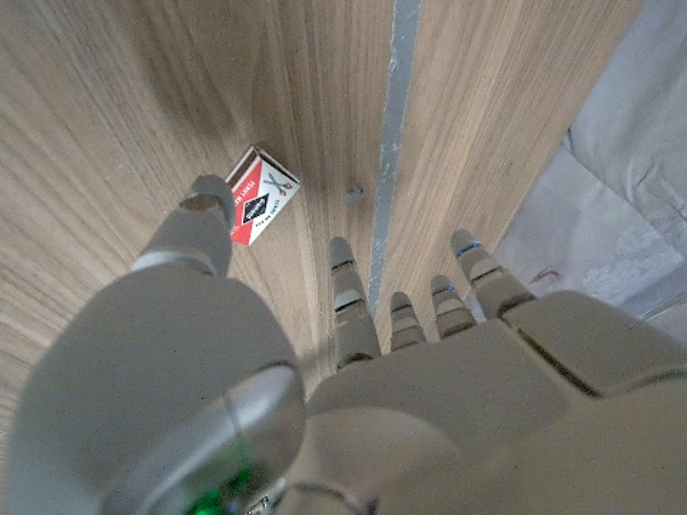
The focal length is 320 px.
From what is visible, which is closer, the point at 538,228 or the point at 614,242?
the point at 614,242

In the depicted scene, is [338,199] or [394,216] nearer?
[338,199]

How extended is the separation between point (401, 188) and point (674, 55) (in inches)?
10.08

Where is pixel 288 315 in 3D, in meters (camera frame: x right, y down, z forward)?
(-0.057, 0.056, 0.338)

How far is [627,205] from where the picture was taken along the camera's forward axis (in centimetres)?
32.9

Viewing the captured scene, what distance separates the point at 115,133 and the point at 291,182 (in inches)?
3.45

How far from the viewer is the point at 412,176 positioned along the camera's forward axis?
0.279 meters

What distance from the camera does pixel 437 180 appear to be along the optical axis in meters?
0.302

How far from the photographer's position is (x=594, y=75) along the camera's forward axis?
31.0 cm

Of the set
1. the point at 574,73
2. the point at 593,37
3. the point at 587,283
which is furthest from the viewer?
the point at 587,283

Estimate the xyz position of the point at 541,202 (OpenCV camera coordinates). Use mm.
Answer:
(275, -70, 426)

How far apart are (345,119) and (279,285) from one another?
149mm

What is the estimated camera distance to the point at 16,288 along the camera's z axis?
17.8cm

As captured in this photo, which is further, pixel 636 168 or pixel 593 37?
pixel 636 168

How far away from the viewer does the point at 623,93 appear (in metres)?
0.304

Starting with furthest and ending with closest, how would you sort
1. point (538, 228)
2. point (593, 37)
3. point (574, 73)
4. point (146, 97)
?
point (538, 228) > point (574, 73) > point (593, 37) > point (146, 97)

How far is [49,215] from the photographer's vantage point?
16.1 cm

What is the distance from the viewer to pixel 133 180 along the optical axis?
0.169 metres

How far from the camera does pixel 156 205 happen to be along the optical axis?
7.22 inches

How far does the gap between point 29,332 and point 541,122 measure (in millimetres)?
445

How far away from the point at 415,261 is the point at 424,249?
0.020 meters

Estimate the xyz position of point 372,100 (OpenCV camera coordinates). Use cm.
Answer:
(1.9, -9.2, 20.5)
